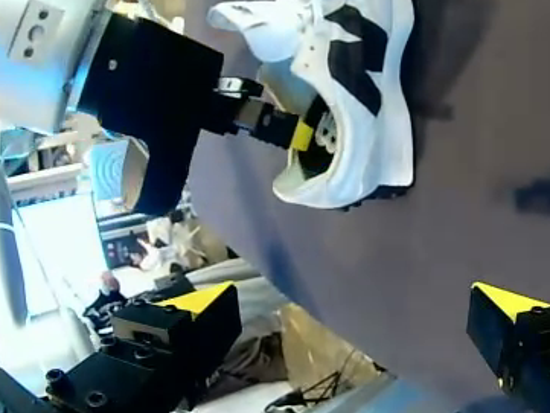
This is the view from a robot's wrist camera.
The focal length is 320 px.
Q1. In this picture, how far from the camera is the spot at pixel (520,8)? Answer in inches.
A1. 5.9

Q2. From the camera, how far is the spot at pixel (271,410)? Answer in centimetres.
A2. 183.0

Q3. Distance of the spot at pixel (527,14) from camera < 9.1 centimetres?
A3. nope

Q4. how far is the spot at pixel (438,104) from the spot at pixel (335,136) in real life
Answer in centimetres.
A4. 9.5

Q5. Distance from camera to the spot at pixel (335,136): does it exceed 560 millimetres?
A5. nope

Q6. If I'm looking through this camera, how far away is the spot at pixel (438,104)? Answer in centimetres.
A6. 24.0

